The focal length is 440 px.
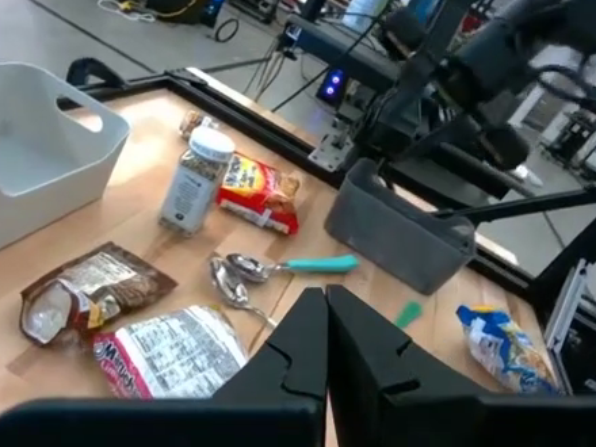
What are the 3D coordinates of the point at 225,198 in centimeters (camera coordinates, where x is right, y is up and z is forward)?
(-8.7, 3.0, 52.1)

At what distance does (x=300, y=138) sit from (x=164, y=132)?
265 millimetres

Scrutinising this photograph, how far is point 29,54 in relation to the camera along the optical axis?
2.521 meters

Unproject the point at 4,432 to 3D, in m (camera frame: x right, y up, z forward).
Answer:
(-0.024, -0.017, 0.035)

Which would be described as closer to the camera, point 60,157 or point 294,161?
point 60,157

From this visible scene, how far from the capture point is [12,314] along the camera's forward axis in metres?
0.301

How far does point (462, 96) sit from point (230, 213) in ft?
0.938

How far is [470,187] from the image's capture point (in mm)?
1172

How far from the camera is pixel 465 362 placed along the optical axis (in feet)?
1.682

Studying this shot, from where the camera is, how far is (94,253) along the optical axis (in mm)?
381

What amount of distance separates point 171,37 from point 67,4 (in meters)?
0.887

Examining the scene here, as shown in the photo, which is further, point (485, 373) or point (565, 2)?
point (485, 373)

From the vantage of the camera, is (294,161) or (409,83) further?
(294,161)

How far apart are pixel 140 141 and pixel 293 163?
264 millimetres

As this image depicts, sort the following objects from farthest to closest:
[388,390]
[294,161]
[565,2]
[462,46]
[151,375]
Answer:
[294,161] > [462,46] > [565,2] > [151,375] > [388,390]

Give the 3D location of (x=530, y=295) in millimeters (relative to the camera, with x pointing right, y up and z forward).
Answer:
(383, -120, 735)

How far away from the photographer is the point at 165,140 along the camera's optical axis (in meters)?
0.606

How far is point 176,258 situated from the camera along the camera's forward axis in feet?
1.403

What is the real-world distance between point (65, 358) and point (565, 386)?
0.586 metres

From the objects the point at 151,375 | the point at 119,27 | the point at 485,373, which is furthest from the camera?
the point at 119,27

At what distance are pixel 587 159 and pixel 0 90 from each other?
4.545 m

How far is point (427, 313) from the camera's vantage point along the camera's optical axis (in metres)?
0.560

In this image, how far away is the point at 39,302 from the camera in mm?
293
